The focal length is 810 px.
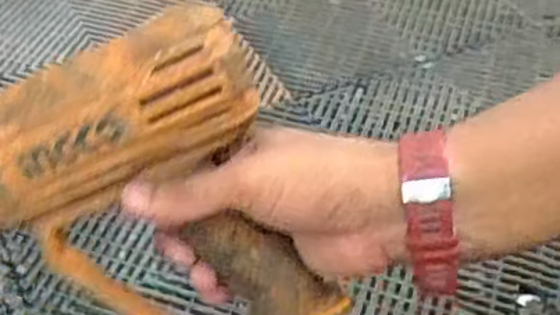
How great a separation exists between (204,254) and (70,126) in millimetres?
101

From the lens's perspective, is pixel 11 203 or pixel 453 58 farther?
pixel 453 58

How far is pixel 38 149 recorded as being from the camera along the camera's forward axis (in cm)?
38.3

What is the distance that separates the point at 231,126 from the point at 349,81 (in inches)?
27.96

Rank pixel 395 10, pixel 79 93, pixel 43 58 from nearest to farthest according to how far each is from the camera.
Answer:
pixel 79 93
pixel 43 58
pixel 395 10

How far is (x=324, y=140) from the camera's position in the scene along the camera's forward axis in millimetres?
404

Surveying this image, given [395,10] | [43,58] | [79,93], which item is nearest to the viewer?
[79,93]

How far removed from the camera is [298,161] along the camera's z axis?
0.387m

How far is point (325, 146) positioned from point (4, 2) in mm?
918

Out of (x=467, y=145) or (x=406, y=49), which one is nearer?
(x=467, y=145)

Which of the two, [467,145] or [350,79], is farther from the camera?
[350,79]

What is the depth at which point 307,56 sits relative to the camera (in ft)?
3.672

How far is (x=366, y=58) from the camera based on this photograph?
1130mm

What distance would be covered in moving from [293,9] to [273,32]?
0.246 ft

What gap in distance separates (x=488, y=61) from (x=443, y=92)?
10.8 centimetres

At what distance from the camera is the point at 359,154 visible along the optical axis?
1.289 ft

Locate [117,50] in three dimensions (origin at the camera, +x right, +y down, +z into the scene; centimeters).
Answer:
(-7.9, -5.2, 38.9)

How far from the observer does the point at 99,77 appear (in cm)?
37.6

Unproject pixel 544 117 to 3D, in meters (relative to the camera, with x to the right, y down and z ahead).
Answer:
(0.119, -0.018, 0.380)

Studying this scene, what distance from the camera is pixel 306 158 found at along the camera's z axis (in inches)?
15.31

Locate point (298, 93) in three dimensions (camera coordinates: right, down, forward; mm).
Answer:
(23, -83, 1066)

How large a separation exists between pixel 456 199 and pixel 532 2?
96.8 cm

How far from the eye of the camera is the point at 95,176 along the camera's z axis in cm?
39.2
